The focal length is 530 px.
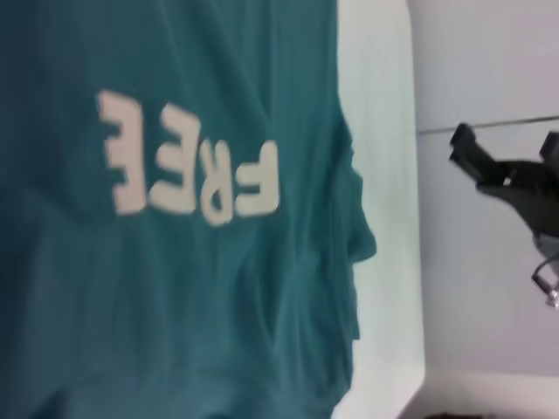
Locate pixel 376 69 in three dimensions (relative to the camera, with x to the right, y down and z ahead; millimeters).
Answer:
(127, -178, 660)

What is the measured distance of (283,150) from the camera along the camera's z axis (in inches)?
15.89

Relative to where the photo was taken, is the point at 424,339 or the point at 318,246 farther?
the point at 424,339

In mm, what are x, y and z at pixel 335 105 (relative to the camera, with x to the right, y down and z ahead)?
(59, -103, 509)

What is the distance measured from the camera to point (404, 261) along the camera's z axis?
29.51 inches

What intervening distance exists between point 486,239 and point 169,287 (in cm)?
67.4

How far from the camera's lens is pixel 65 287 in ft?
0.669

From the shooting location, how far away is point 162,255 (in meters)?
0.270

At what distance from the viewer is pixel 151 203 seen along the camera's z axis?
0.264 metres

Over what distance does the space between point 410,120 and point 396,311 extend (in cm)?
30.6

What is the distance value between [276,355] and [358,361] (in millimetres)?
214

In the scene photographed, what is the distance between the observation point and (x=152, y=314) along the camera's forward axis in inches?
10.21

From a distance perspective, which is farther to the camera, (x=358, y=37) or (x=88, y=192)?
(x=358, y=37)

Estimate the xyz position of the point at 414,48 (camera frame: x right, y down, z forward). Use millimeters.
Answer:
(227, -267, 868)

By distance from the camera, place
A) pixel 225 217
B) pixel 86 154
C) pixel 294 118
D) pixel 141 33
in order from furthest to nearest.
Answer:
pixel 294 118 → pixel 225 217 → pixel 141 33 → pixel 86 154

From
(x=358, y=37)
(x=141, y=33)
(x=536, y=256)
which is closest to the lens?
(x=141, y=33)

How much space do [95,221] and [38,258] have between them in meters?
0.036

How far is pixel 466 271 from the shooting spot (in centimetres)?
84.7

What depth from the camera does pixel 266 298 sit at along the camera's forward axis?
0.361m

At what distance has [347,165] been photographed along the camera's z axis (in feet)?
1.653

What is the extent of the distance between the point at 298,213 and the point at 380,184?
0.859ft

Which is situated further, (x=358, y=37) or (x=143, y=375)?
(x=358, y=37)

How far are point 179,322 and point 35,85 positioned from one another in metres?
0.139
